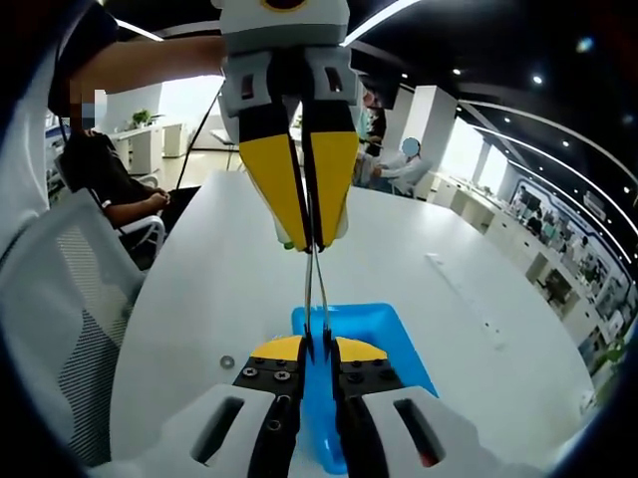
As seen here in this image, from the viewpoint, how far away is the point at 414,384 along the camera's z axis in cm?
16.9

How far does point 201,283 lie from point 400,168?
7.468 ft

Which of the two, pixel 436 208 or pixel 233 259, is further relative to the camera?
pixel 436 208

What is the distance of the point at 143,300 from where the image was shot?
0.200 meters

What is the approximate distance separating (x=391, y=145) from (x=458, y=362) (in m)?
4.619

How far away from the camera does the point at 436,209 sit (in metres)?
0.928

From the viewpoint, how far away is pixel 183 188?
0.882 meters

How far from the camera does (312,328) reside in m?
0.222

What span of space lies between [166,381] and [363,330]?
24.0 centimetres

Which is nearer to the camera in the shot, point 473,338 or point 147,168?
point 473,338

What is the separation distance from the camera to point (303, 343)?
0.316ft

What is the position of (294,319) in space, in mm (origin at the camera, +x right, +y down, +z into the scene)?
(-25, 75, 198)

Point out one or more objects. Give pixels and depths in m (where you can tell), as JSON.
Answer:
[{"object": "blue container", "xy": [371, 330], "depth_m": 0.250}, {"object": "metal tweezers", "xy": [308, 290]}]

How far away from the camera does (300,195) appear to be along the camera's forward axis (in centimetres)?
7.5

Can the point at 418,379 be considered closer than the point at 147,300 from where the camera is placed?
Yes

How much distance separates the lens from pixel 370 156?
218.3 centimetres

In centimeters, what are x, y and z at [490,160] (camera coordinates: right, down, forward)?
(447.6, -217.5, 387.3)

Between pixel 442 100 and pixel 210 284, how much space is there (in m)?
4.686
